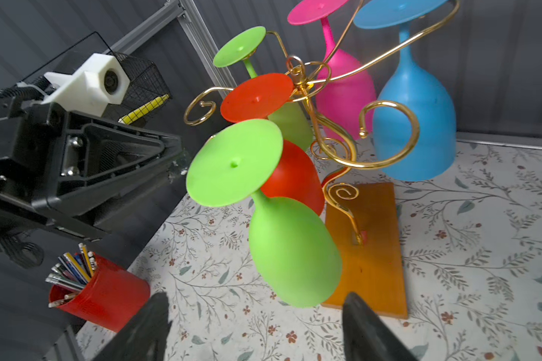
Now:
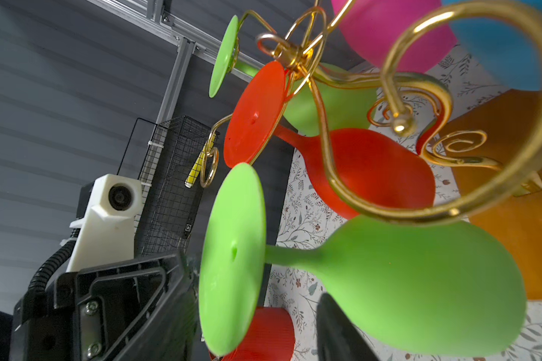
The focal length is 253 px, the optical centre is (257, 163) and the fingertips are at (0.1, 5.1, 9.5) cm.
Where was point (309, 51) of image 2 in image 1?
[311, 84]
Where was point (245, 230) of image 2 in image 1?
[257, 154]
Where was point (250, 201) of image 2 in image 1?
[268, 142]
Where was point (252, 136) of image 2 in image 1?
[251, 110]
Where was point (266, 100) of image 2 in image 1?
[270, 94]
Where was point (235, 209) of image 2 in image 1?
[247, 143]
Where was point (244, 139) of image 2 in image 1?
[242, 108]
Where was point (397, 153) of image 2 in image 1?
[314, 176]
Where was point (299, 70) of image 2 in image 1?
[301, 90]
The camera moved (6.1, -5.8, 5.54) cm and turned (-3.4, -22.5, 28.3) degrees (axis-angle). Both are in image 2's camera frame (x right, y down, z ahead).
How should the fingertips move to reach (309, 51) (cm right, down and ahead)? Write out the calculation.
Same point in image 1: (311, 84)
Lens distortion: small
Corrected for the turn = (311, 84) rotated by (3.4, 22.5, -28.3) degrees = (369, 9)
Shift in x = 369 - 309 = 60 px
Pixels from centre = 369 - 257 = 112 px
Depth = (focal length * move right - pixels from centre * move ahead) / shift = (253 * 6.1 - 112 * 5.54) / 60 = (1543.3 - 620.48) / 60 = 922.82 / 60 = 15.4 cm
Right of the camera: about 3.2 cm
Down from the camera: about -6.4 cm
Offset = (right, down, depth) - fingertips = (3.2, -6.4, 15.4) - (0.1, 5.1, 9.5) = (3.1, -11.5, 5.9) cm
Between the fingers? no
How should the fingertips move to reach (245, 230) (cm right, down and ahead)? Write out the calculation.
Same point in image 1: (257, 154)
Lens distortion: small
Corrected for the turn = (257, 154) rotated by (3.4, 22.5, -28.3) degrees = (349, 114)
Shift in y = 114 - 230 = -116 px
Pixels from centre = 114 - 163 = -49 px
Depth = (focal length * move down - pixels from centre * move ahead) / shift = (253 * (-5.8) - (-49) * 5.54) / (-116) = (-1467.4 - (-271.46)) / (-116) = -1195.94 / (-116) = 10.3 cm
Right of the camera = (x - centre x) * depth / focal length = (245 - 257) * 10.3 / 253 = -0.5 cm
Down from the camera = (y - centre y) * depth / focal length = (230 - 163) * 10.3 / 253 = 2.7 cm
Offset = (right, down, depth) - fingertips = (-0.5, 2.7, 10.3) - (0.1, 5.1, 9.5) = (-0.6, -2.4, 0.8) cm
Between the fingers? no
